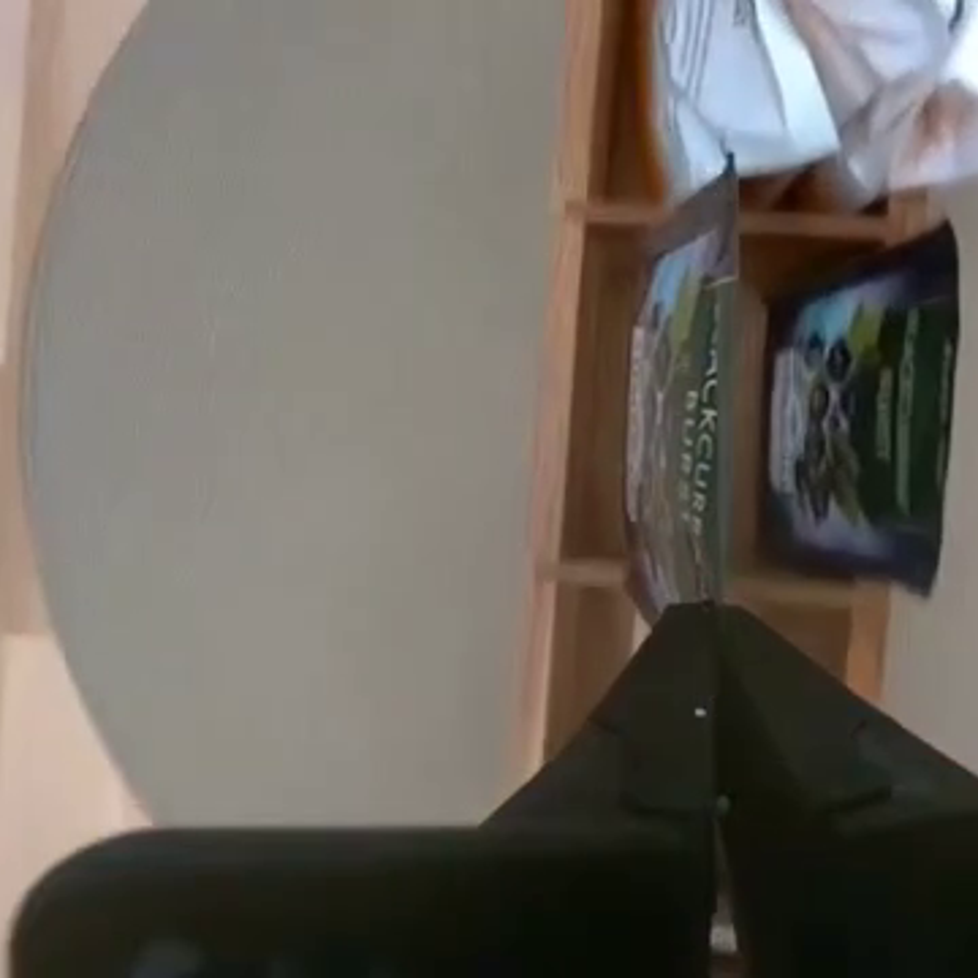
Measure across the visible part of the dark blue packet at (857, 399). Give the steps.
Real span ≈ 6.4 cm
Edges: (844, 574), (869, 259)
Apparent span = √((869 − 844)² + (574 − 259)²) = 316 px
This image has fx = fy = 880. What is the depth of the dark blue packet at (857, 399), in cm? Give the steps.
Distance = focal length × real span / apparent span = 880 × 6.4 / 316 = 17.8 cm
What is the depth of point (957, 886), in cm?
4.4
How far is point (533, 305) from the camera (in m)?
0.241
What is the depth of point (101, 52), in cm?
25.2
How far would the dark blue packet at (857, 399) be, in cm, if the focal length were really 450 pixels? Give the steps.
Distance = focal length × real span / apparent span = 450 × 6.4 / 316 = 9.1 cm
